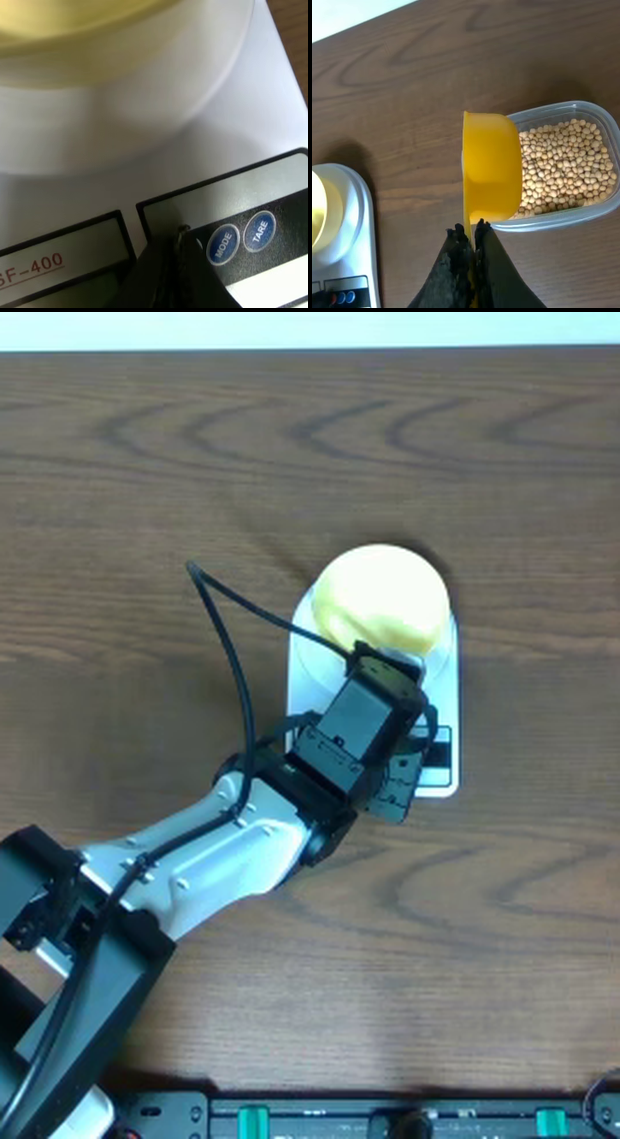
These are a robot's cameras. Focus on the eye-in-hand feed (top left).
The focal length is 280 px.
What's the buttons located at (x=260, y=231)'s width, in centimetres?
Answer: roughly 1.5 centimetres
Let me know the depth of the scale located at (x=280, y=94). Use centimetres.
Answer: It's 10.5 centimetres away.
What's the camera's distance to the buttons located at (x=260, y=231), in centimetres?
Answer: Around 10.1 centimetres.
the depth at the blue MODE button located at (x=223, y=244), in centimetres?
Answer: The depth is 9.9 centimetres.
